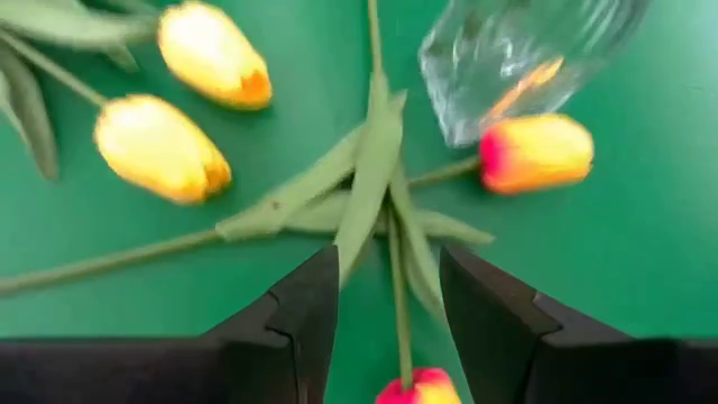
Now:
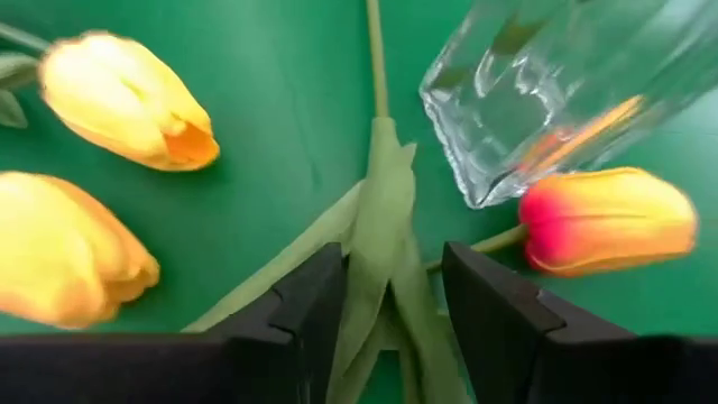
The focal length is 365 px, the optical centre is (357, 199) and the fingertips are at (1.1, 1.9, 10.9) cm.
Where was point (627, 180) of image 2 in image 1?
[550, 123]
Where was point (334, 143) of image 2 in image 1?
[347, 92]
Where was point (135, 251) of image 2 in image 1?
[219, 160]
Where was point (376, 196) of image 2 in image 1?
[374, 131]
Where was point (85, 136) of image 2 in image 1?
[183, 79]
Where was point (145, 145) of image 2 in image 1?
[228, 86]
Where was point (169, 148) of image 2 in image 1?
[244, 89]
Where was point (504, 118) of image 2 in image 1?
[475, 74]
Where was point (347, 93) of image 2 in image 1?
[356, 57]
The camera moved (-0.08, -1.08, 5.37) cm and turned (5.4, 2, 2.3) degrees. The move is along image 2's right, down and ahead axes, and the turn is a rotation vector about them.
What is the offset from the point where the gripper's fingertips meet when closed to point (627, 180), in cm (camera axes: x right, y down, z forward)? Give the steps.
In image 1: (550, 123)
Lens distortion: small
Without the rotation = (550, 123) rotated by (-5.4, -2, -2.3) degrees = (529, 152)
Shift in x = 529 - 627 = -98 px
Pixels from centre = 529 - 357 = 172 px
Depth = (focal length · move right - pixels from centre · move ahead) / shift = (365 · (-0.08) - 172 · 5.37) / (-98) = (-29.2 - 923.64) / (-98) = -952.84 / (-98) = 9.7 cm
Right of the camera = (x - centre x) · depth / focal length = (627 - 357) · 9.7 / 365 = 7.2 cm
Down from the camera = (y - centre y) · depth / focal length = (180 - 199) · 9.7 / 365 = -0.5 cm
Offset = (right, down, depth) - fingertips = (7.2, -0.5, 9.7) - (1.1, 1.9, 10.9) = (6.1, -2.4, -1.2) cm
Between the fingers? no
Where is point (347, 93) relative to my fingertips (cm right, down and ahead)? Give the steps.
In image 1: (356, 57)
Lens distortion: small, but the shift is too small to rely on once the turn is undone
Depth ≈ 13.3 cm
Right of the camera = (x - centre x) · depth / focal length = (347 - 357) · 13.3 / 365 = -0.4 cm
Down from the camera = (y - centre y) · depth / focal length = (93 - 199) · 13.3 / 365 = -3.9 cm
Offset = (right, down, depth) - fingertips = (-0.4, -3.9, 13.3) - (1.1, 1.9, 10.9) = (-1.5, -5.8, 2.4) cm
Between the fingers? no
